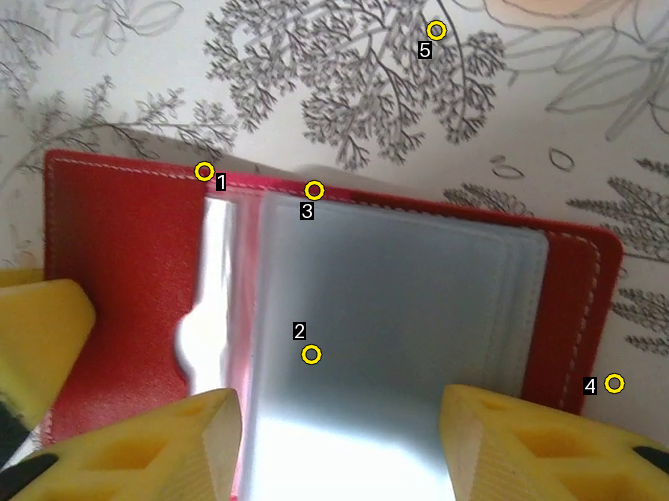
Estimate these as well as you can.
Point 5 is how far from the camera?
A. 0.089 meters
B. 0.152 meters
A

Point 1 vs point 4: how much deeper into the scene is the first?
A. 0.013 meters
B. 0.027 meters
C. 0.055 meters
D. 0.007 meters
B

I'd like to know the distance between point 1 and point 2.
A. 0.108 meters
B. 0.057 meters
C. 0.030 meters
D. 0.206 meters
B

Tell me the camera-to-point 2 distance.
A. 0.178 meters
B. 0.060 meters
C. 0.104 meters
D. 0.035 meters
C

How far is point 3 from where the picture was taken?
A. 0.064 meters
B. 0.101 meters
B

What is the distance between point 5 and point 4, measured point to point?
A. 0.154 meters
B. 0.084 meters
B

